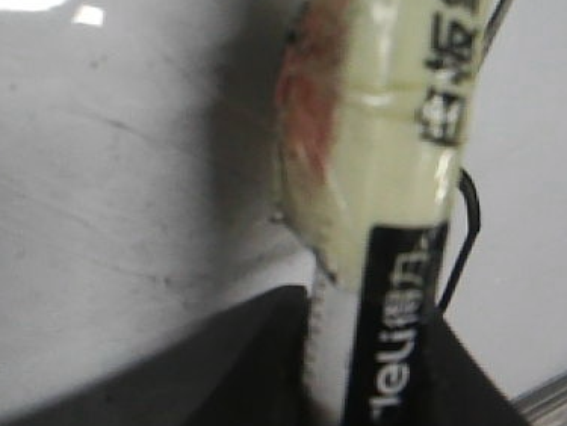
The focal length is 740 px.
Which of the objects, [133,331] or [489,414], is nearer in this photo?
[489,414]

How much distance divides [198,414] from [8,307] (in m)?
0.034

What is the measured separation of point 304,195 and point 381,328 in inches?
0.89

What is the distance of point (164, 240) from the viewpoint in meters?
0.109

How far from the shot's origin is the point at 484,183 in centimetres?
14.3

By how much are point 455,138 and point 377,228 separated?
0.055 feet

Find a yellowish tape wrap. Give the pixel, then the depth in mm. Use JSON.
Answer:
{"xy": [374, 97], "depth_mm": 98}

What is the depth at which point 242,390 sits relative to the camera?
8.5 centimetres

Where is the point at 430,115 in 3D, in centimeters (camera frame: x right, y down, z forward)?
(2.0, -1.3, 9.9)

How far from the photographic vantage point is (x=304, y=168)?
0.112 m

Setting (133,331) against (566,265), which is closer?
(133,331)

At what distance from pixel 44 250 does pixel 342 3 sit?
50 mm

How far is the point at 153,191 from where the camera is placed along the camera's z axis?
0.103m

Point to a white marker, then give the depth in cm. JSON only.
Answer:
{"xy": [402, 172], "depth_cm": 10.2}

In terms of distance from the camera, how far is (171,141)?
0.101 metres

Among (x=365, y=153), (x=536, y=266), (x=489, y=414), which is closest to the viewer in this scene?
(x=489, y=414)

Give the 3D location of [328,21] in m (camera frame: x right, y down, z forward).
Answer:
(0.006, -0.027, 0.103)

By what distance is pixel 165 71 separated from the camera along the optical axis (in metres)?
0.095

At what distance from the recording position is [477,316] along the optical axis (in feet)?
0.538
